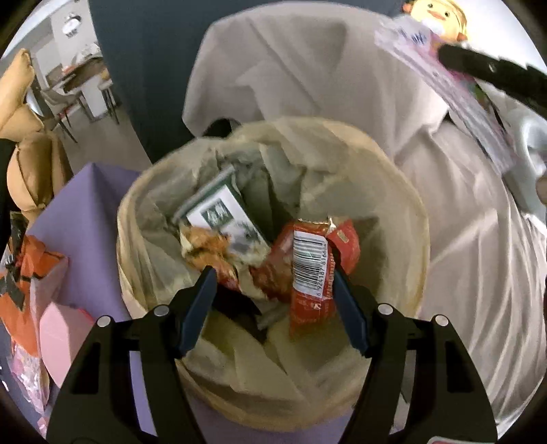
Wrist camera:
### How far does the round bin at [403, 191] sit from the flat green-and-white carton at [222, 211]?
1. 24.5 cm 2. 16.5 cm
2

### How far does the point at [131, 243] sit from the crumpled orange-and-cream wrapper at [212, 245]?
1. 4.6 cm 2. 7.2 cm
2

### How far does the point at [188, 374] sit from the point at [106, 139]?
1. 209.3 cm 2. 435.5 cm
1

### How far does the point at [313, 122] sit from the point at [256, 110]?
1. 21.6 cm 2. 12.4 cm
2

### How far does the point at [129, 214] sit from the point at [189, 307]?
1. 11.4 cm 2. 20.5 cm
1

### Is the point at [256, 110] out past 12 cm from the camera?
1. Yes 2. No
1

